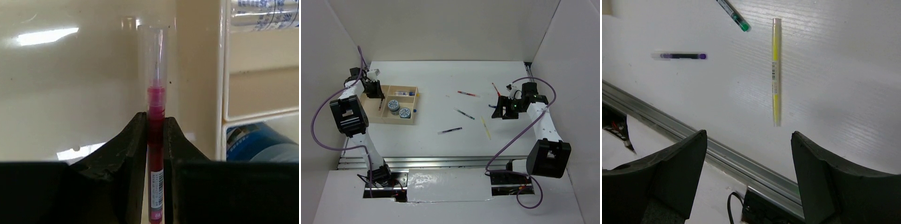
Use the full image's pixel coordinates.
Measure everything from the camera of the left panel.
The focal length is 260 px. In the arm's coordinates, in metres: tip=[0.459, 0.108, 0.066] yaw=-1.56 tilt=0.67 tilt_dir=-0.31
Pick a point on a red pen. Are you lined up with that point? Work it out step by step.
Red pen: pixel (155, 104)
Going straight down, the gripper lands at: (155, 120)
Error right in the picture: about -0.002 m
Error up in the picture: about 0.013 m
Picture right, in the arm's axes = (cos(yaw), sin(yaw)) = (cos(-1.56), sin(-1.56)) = (0.011, -1.000)
Picture up, in the arm's axes = (-sin(yaw), cos(yaw)) = (1.000, 0.011)
Move = error right * picture right + error up * picture up = -0.002 * (0.011, -1.000) + 0.013 * (1.000, 0.011) = (0.013, 0.002) m
New position = tip + move = (0.459, 0.108) + (0.013, 0.002) = (0.472, 0.110) m
Length of the move = sqrt(0.013^2 + 0.002^2) = 0.013 m
Lined up (within 0.02 m)? 0.013 < 0.02, so yes
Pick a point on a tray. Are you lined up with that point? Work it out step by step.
Tray: pixel (72, 96)
Going straight down, the gripper lands at: (155, 120)
Error right in the picture: about -0.048 m
Error up in the picture: about 0.006 m
Picture right, in the arm's axes = (cos(yaw), sin(yaw)) = (cos(-1.56), sin(-1.56)) = (0.011, -1.000)
Picture up, in the arm's axes = (-sin(yaw), cos(yaw)) = (1.000, 0.011)
Move = error right * picture right + error up * picture up = -0.048 * (0.011, -1.000) + 0.006 * (1.000, 0.011) = (0.005, 0.048) m
New position = tip + move = (0.459, 0.108) + (0.005, 0.048) = (0.464, 0.156) m
Length of the move = sqrt(0.005^2 + 0.048^2) = 0.048 m
Lined up (within 0.02 m)? 0.048 >= 0.02, so no
